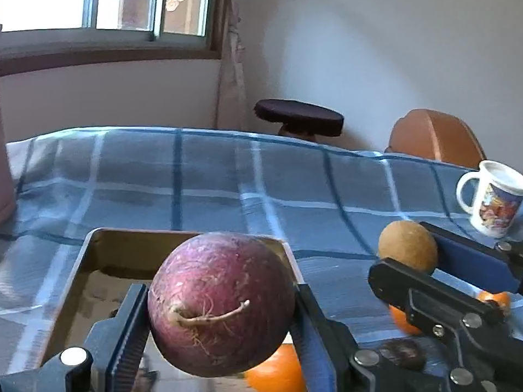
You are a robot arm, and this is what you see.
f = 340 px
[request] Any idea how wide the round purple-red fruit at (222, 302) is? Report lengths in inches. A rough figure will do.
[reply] Measured across, the round purple-red fruit at (222, 302) comes to 2 in.
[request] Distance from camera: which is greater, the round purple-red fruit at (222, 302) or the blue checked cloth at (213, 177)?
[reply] Comparing the round purple-red fruit at (222, 302) with the blue checked cloth at (213, 177), the object at greater depth is the blue checked cloth.
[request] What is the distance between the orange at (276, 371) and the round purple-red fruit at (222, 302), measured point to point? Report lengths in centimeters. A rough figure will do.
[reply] The orange at (276, 371) and the round purple-red fruit at (222, 302) are 10 cm apart.
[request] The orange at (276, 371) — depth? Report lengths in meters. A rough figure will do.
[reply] Relative to the camera, the orange at (276, 371) sits at a depth of 0.16 m.
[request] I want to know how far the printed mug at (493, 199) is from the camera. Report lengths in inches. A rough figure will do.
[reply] In camera coordinates, the printed mug at (493, 199) has a depth of 15 in.
